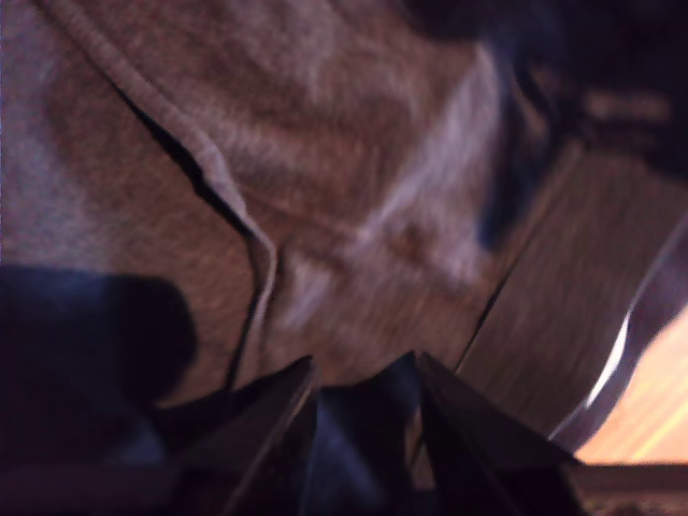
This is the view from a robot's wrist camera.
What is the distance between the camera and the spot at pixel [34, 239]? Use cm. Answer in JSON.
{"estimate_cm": 10.8}

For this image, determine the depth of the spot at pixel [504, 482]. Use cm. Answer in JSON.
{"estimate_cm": 7.4}

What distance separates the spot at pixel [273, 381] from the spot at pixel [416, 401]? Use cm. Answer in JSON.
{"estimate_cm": 4.3}

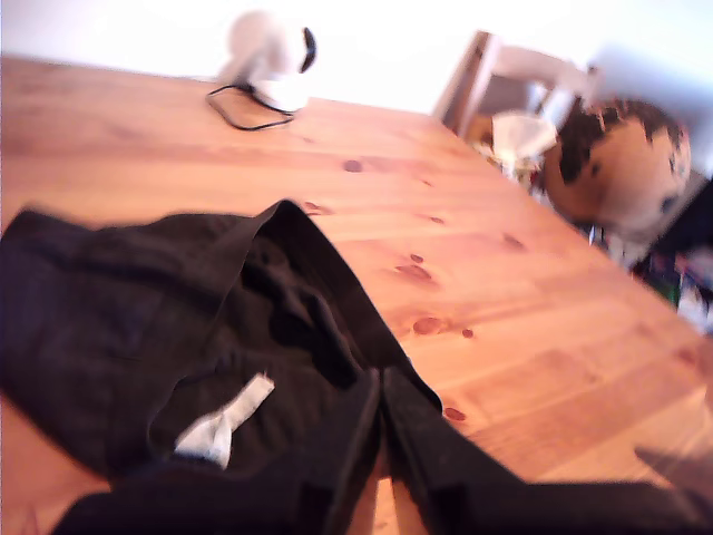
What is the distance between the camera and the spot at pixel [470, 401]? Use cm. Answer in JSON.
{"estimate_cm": 40.7}

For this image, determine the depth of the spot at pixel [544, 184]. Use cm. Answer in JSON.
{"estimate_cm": 94.7}

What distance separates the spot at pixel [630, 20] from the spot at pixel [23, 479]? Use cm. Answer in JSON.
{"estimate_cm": 122.3}

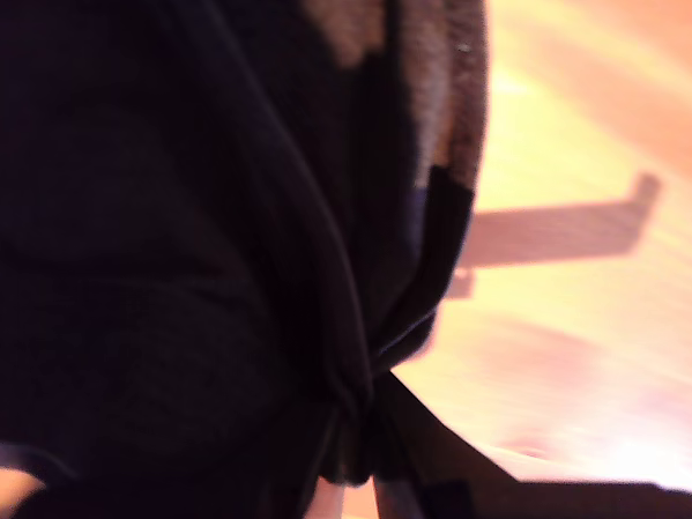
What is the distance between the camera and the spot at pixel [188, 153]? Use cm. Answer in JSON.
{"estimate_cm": 10.6}

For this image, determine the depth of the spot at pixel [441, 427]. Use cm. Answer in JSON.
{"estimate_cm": 9.4}

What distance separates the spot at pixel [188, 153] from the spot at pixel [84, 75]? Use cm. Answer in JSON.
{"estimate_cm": 2.2}

